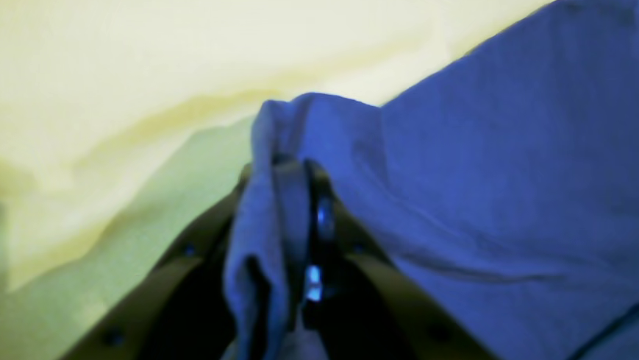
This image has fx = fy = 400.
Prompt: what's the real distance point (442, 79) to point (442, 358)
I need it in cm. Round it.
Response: They're about 18 centimetres apart.

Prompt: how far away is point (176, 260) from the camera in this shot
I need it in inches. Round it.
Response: 3 inches.

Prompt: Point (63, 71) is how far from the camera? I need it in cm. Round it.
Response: I'd say 12 centimetres.

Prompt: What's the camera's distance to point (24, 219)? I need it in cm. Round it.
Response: It's 11 centimetres away.

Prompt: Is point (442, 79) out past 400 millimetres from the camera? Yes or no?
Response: no

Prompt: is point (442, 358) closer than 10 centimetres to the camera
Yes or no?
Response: yes

